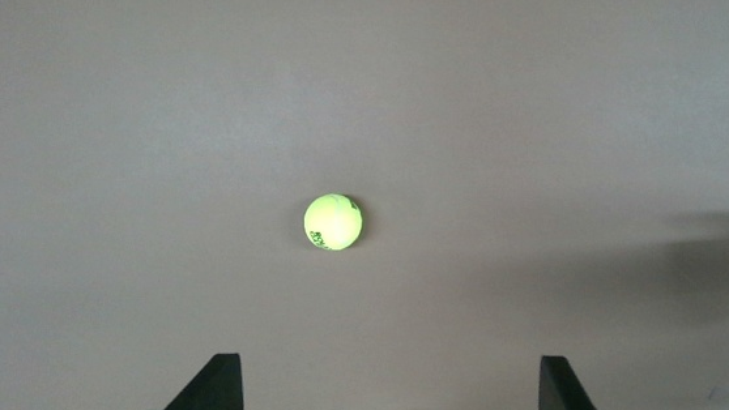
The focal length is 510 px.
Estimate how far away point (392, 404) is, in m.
0.664
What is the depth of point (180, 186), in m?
0.640
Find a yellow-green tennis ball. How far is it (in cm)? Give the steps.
Location: (332, 217)
Edges: (333, 193), (333, 250)
Span in the image = 250 - 193 = 57 px
True span ≈ 6.6 cm
Depth = focal length * true span / span in the image = 510 * 6.6 / 57 = 59.1 cm
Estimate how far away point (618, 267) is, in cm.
65.4
